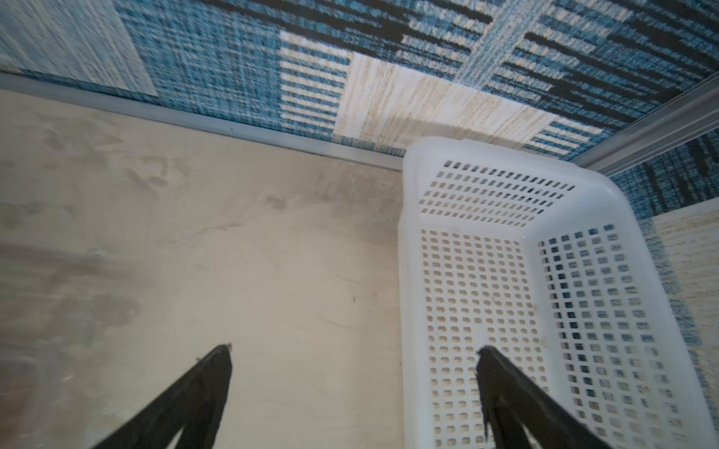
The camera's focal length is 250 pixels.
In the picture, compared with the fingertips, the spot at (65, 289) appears higher.
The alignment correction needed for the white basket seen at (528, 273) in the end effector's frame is 9.2 inches right and 5.0 inches down.
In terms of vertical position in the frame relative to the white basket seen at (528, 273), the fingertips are further down.
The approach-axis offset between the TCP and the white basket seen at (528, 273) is 8.7 inches.
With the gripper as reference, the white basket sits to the right.
